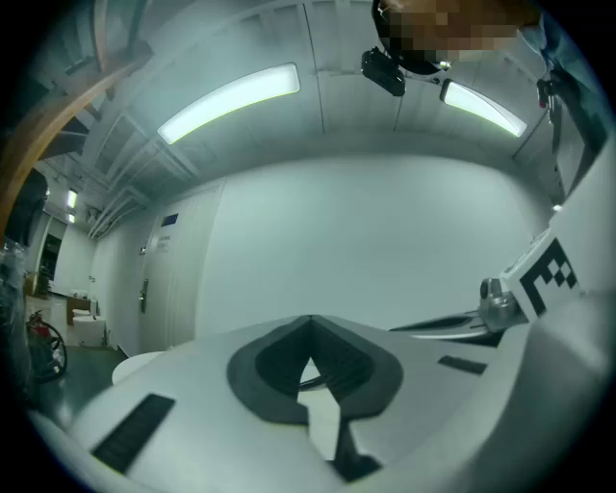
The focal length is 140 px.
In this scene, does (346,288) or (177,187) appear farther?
(177,187)

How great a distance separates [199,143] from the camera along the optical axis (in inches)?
39.81

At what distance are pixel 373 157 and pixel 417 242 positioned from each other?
2.244 ft

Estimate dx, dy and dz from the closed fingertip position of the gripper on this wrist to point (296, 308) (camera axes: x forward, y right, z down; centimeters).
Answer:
(57.7, -6.8, 26.4)

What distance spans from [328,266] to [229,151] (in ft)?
4.687

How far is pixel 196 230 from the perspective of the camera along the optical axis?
93.9cm

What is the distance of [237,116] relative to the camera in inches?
34.52

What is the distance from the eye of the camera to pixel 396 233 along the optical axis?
733 millimetres

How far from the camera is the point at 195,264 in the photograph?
2.782ft

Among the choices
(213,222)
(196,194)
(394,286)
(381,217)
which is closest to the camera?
(394,286)

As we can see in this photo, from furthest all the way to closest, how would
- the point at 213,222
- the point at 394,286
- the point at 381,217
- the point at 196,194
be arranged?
the point at 196,194
the point at 213,222
the point at 381,217
the point at 394,286

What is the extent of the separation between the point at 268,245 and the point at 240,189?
54.0 cm

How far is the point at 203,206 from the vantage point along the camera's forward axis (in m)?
1.006

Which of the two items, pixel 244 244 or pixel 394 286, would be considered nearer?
pixel 394 286

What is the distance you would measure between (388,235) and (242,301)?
34.87 inches

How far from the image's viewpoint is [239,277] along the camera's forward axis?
78.2 centimetres

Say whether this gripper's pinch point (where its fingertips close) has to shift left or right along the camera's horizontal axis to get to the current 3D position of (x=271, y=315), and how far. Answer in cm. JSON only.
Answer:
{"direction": "left", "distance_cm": 19.8}

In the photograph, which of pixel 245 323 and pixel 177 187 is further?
pixel 177 187

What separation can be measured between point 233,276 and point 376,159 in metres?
1.253

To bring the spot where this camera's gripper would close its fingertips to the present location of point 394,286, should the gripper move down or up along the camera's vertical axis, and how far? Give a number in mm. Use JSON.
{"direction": "down", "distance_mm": 154}

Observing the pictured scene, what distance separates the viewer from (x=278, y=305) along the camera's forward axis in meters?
0.704

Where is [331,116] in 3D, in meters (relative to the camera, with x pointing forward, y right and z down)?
(0.935, 0.183, -1.042)

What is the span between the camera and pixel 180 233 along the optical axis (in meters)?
0.960

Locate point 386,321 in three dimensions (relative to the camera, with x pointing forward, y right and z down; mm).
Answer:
(606, 374, 368)

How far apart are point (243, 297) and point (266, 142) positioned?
4.275 ft

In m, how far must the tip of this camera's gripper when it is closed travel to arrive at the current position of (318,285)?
0.619

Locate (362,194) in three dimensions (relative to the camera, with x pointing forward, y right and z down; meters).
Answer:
(0.837, 0.328, -0.308)
